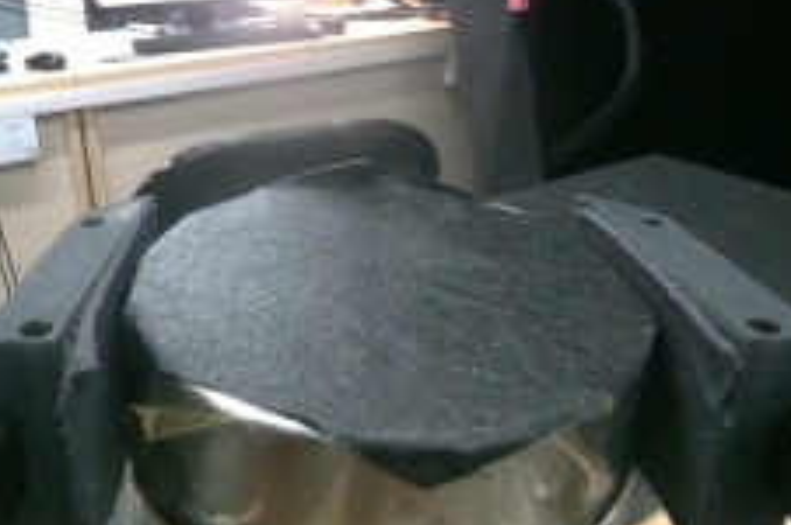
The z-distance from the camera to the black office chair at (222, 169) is 91.4 centimeters.
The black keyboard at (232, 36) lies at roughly 177.7 centimeters from the camera.
